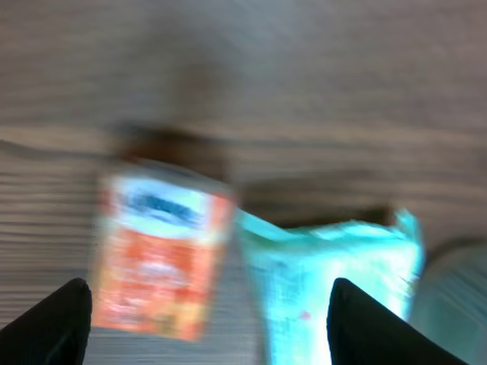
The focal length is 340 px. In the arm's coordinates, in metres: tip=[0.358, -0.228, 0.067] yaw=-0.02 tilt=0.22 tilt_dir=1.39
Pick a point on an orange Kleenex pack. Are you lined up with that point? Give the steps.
Orange Kleenex pack: pixel (170, 208)
Spot straight below the gripper: (199, 233)
Gap right in the image ≈ -0.011 m
Gap up in the image ≈ 0.011 m
Image right, in the arm's axes = (cos(yaw), sin(yaw)) = (cos(-0.02), sin(-0.02)) = (1.000, -0.020)
Image up, in the arm's axes = (-sin(yaw), cos(yaw)) = (0.020, 1.000)
Move = gap right × image right + gap up × image up = -0.011 × (1.000, -0.020) + 0.011 × (0.020, 1.000) = (-0.011, 0.011) m
Target = tip + move = (0.358, -0.228) + (-0.011, 0.011) = (0.347, -0.217) m
Length of the move = √((-0.011)² + 0.011²) = 0.016 m
Lined up (within 0.02 m)? 0.016 < 0.02, so yes
